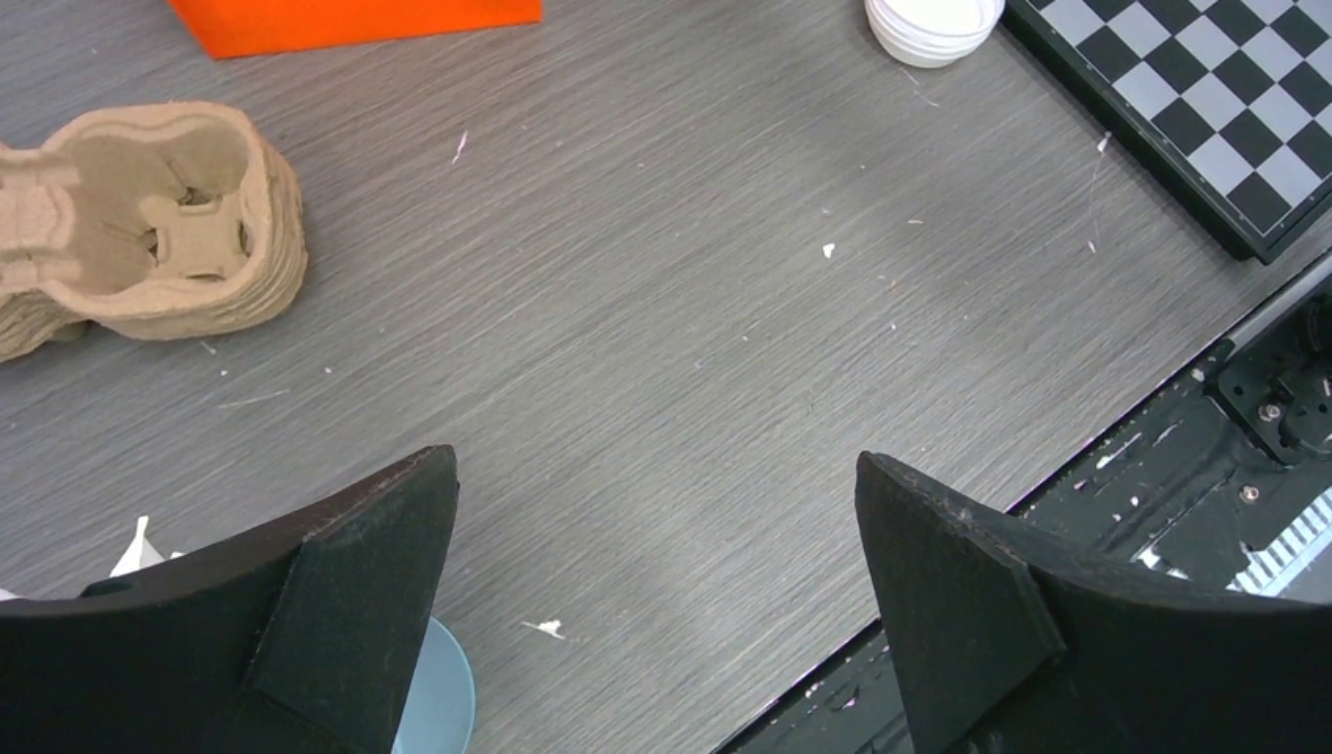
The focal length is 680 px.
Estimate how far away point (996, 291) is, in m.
0.438
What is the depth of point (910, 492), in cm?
11.7
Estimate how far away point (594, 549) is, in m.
0.371
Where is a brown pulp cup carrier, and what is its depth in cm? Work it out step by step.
Pixel: (150, 204)
Edge pixels: (129, 107), (157, 337)
Apparent size = √((157 − 129)² + (337 − 107)²) = 232 px
Actual size ≈ 11.0 cm
Depth = focal length × actual size / apparent size = 680 × 11.0 / 232 = 32.2 cm
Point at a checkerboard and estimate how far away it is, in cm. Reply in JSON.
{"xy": [1205, 71], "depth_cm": 47.6}
